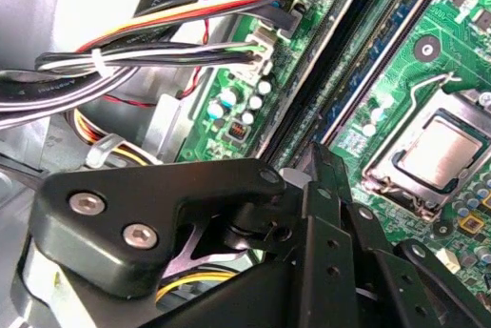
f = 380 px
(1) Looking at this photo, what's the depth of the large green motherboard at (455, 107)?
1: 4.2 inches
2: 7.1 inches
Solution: 2: 7.1 inches
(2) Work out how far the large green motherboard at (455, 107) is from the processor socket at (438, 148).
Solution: 0.9 inches
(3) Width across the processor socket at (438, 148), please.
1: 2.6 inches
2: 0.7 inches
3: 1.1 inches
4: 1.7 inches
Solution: 1: 2.6 inches
